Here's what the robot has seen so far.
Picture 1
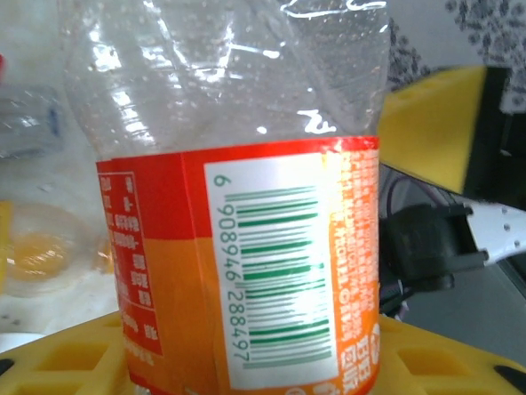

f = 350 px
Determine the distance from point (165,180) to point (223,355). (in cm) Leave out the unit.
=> 3
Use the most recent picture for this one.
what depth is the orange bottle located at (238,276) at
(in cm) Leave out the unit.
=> 5
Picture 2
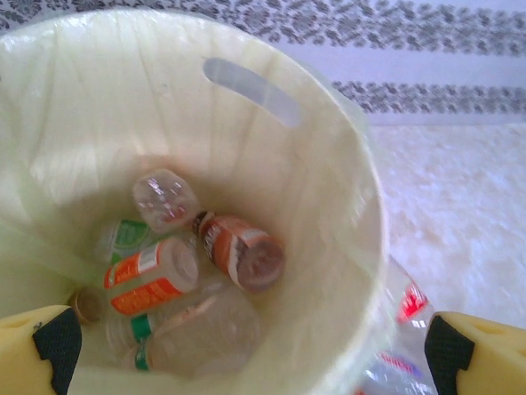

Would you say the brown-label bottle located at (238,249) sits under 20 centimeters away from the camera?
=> no
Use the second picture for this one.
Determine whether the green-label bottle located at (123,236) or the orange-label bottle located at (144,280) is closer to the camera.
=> orange-label bottle
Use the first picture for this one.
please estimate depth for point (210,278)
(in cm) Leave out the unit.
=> 5
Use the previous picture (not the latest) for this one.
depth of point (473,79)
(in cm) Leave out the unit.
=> 15
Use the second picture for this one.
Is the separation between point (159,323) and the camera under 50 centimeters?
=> yes
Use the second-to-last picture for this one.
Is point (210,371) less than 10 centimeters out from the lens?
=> yes
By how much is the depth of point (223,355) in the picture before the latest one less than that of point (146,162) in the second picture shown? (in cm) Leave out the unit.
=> 31
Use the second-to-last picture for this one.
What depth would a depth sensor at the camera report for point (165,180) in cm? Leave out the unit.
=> 5
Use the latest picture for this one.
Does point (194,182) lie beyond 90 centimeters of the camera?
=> no
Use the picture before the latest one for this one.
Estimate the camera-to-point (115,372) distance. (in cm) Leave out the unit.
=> 6
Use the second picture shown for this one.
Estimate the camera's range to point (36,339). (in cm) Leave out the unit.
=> 7
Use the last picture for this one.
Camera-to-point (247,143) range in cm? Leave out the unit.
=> 32
